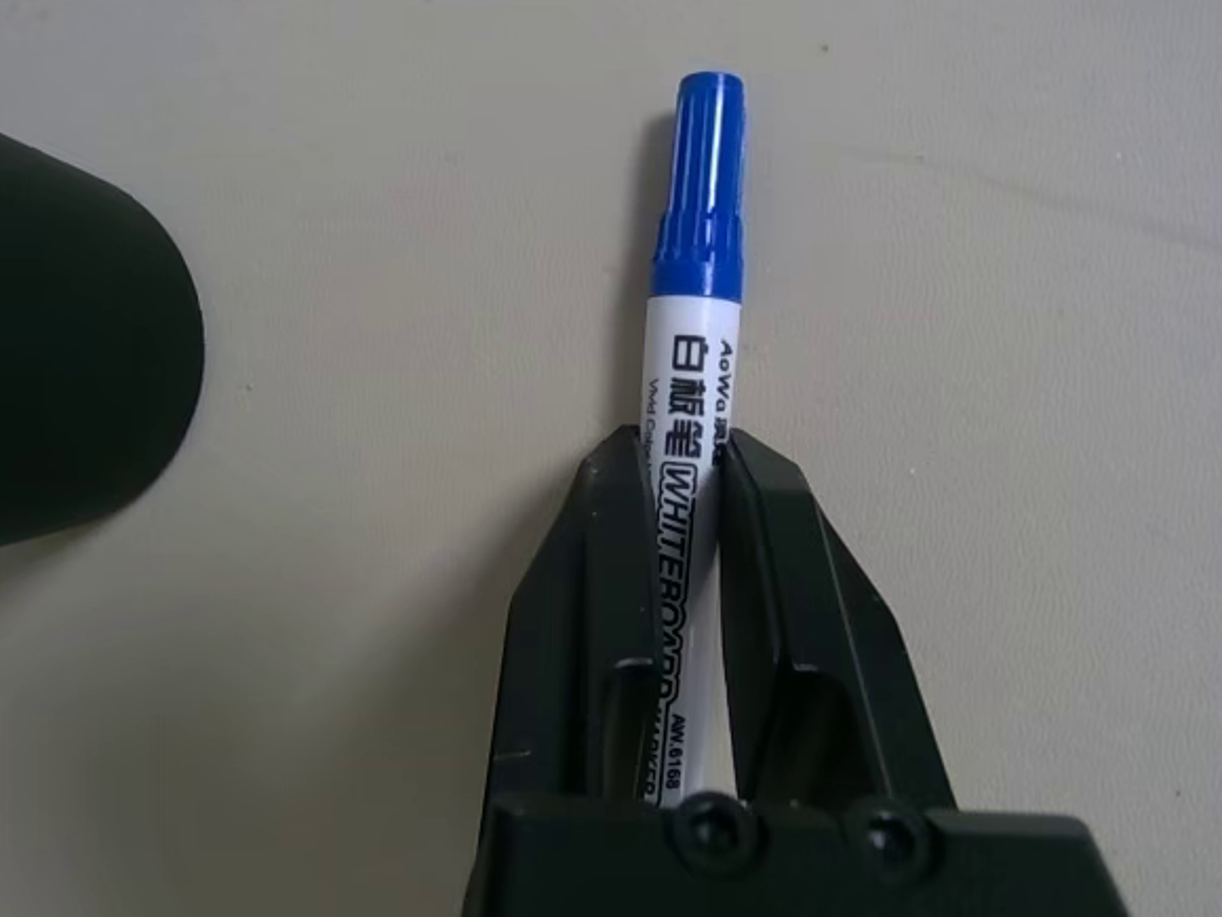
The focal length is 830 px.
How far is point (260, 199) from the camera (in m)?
0.136
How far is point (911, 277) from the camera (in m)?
0.127
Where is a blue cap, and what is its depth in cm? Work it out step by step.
Location: (696, 262)
Edge pixels: (696, 295), (712, 72)
Size in the image = sqrt((712 - 696)**2 + (295 - 72)**2) = 224 px
Actual size ~ 3.0 cm
Distance = focal length * actual size / size in the image = 830 * 3.0 / 224 = 11.1 cm
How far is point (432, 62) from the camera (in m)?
0.134
